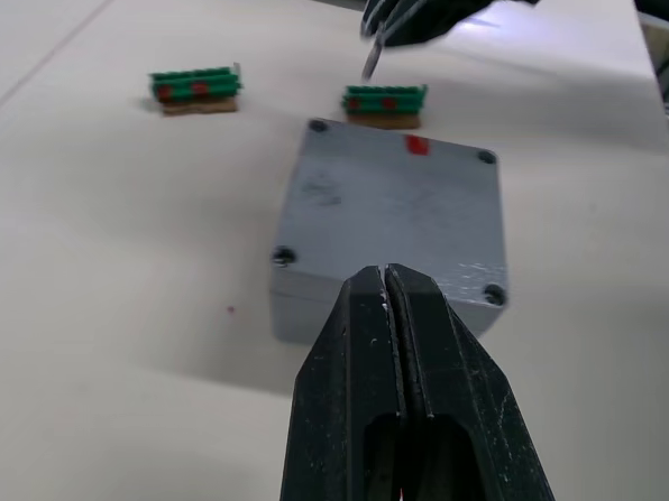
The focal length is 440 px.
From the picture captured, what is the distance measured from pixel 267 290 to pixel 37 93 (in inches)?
6.63

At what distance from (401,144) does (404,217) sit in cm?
3.3

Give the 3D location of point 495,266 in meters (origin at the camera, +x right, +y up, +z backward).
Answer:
(0.049, -0.005, -0.131)

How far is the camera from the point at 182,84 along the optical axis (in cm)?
22.0

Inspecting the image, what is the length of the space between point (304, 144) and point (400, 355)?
0.102m

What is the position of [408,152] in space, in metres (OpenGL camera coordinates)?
(0.026, 0.034, -0.153)

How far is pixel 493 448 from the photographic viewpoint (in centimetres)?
5.4

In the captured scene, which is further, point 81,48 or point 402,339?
point 81,48

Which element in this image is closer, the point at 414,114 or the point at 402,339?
the point at 402,339

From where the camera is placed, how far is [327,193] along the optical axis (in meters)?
0.140

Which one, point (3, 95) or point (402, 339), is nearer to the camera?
point (402, 339)

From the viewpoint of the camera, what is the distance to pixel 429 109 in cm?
24.9

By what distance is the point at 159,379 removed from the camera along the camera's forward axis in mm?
146

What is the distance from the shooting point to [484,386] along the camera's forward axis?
0.200 ft

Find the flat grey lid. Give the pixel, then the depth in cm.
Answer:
[392,194], 14.3 cm

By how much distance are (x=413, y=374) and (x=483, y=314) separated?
0.240 ft

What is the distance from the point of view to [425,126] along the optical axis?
0.241 meters

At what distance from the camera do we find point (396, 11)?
14.5cm
